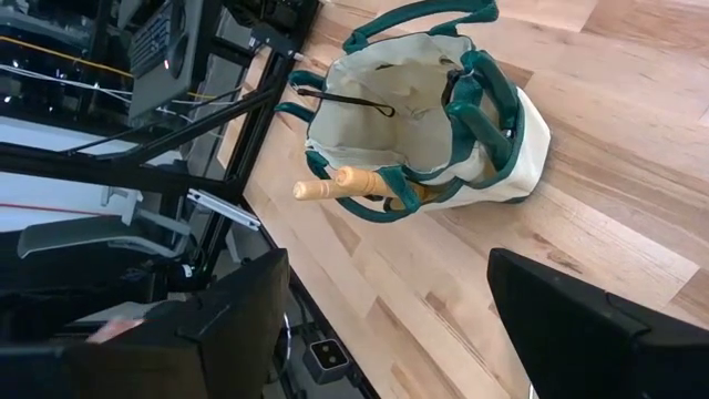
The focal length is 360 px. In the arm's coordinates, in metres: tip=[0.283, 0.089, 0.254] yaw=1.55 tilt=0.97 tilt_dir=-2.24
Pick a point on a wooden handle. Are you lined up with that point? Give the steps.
Wooden handle: pixel (318, 188)
Spot straight below the gripper: (633, 259)
Offset right in the image ≈ -0.167 m
Offset up in the image ≈ 0.058 m
Image right, in the arm's axes = (cos(yaw), sin(yaw)) = (cos(1.55), sin(1.55)) = (0.021, 1.000)
Image up, in the arm's axes = (-sin(yaw), cos(yaw)) = (-1.000, 0.021)
Move = offset right × image right + offset up × image up = -0.167 × (0.021, 1.000) + 0.058 × (-1.000, 0.021) = (-0.062, -0.166) m
Goal = tip + move = (0.283, 0.089) + (-0.062, -0.166) = (0.221, -0.077) m
Length of the move = √((-0.062)² + (-0.166)²) = 0.177 m
Lined up (within 0.02 m)? 0.177 ≥ 0.02, so no
